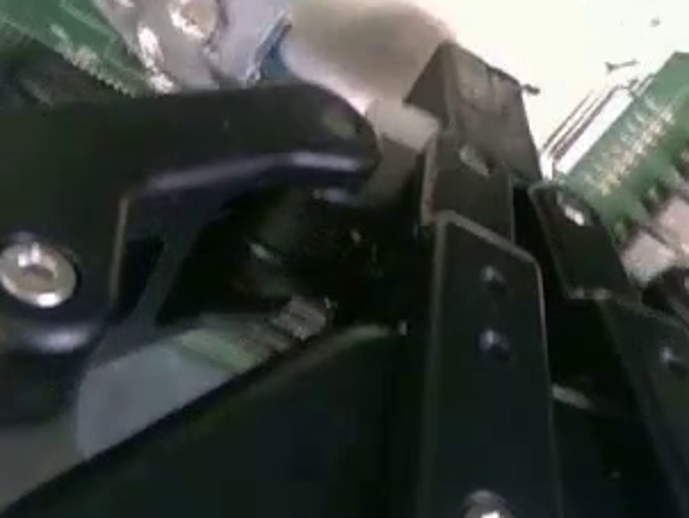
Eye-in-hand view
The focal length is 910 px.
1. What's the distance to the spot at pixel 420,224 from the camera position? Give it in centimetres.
10.4 cm.
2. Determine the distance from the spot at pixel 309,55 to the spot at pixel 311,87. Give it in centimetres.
4.7 cm.
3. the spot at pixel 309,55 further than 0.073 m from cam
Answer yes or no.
Yes.
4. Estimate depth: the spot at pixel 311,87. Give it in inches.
4.6 in.
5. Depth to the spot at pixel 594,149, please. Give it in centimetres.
18.1 cm.
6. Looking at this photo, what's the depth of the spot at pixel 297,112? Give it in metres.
0.110 m.
